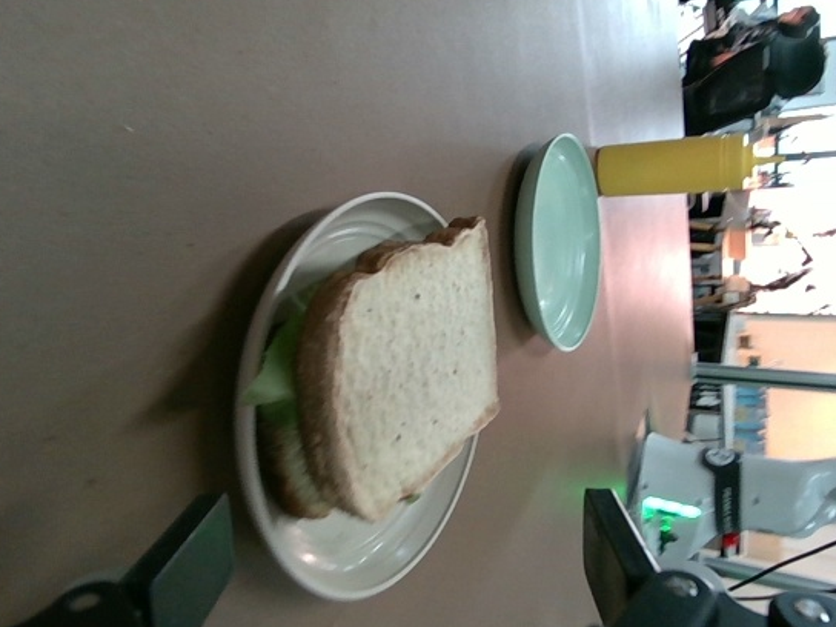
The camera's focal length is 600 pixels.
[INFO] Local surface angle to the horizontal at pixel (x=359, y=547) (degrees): 20
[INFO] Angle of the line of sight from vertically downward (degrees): 58
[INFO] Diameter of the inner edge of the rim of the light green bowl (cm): 19.7
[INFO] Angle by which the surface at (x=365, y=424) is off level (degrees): 2
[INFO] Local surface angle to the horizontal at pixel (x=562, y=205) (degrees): 8
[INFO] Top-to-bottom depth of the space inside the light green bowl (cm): 2.2
